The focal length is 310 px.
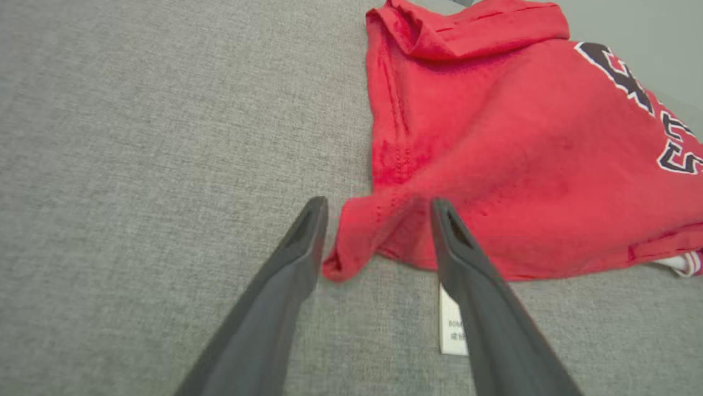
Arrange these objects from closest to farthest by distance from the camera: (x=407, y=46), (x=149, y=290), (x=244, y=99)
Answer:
(x=149, y=290) < (x=244, y=99) < (x=407, y=46)

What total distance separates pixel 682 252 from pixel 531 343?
7.46 inches

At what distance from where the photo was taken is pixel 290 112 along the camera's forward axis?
0.507 ft

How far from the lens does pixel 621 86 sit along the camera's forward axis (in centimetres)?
16.8

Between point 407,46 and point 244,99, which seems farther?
point 407,46

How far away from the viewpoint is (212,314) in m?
0.106

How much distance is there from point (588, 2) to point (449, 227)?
76.8 centimetres

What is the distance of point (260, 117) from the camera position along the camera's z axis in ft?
0.486

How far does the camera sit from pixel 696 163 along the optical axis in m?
0.190

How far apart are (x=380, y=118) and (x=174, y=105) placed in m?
0.099

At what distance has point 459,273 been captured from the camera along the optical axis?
3.13 inches

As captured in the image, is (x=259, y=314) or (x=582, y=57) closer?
(x=259, y=314)

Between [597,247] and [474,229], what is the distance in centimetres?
7.0

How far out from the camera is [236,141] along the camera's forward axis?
0.138m

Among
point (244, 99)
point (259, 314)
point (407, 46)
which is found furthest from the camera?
point (407, 46)

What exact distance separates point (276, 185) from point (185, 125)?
4.9 cm

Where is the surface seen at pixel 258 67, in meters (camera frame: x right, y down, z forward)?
(-0.050, -0.071, 0.165)

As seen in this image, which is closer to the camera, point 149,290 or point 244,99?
point 149,290

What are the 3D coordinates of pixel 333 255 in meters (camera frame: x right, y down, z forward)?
(-0.007, 0.022, 0.119)

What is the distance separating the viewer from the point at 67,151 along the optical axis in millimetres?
119

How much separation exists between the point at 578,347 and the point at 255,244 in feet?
0.494

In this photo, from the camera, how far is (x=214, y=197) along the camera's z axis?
0.407 feet

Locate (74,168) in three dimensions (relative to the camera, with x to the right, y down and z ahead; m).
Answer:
(-0.105, -0.011, 0.117)
